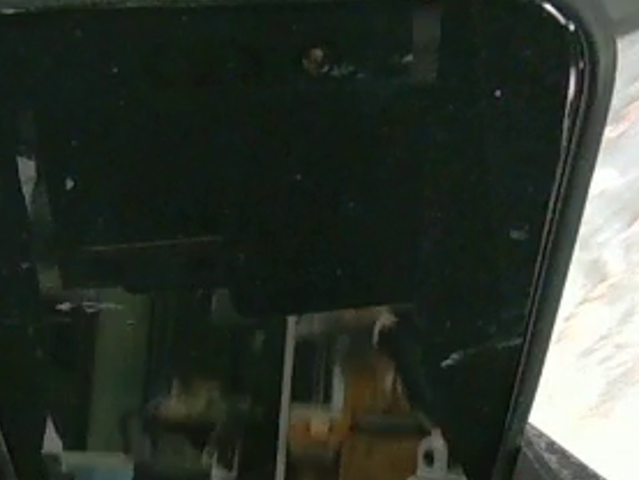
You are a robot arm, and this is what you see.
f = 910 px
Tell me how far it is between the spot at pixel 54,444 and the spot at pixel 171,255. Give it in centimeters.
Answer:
The distance is about 3.5 centimeters.
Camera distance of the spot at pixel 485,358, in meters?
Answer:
Around 0.113 meters.
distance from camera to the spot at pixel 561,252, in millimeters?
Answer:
The depth is 104 millimeters.
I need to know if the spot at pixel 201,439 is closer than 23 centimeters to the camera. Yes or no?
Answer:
yes
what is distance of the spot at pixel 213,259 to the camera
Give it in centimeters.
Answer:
The depth is 10.1 centimeters.
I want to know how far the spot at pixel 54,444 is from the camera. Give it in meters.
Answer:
About 0.116 meters.
